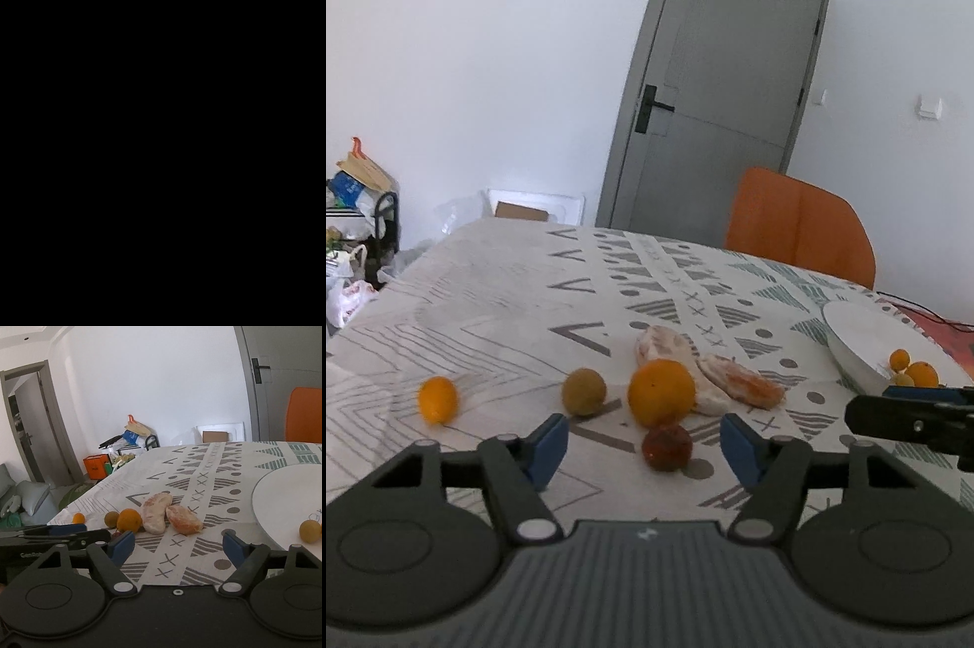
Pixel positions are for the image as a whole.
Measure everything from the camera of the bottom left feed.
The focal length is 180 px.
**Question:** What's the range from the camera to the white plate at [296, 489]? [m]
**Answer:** I'd estimate 0.218 m.

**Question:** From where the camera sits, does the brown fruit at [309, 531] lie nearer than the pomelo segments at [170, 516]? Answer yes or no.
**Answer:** yes

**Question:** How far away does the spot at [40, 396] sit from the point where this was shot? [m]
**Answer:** 2.065 m.

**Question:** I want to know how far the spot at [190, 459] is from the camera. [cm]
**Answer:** Maybe 45.9 cm.

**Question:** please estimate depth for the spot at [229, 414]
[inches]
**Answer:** 60.0 in from the camera.

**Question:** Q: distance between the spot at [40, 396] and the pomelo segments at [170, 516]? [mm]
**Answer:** About 2928 mm apart.

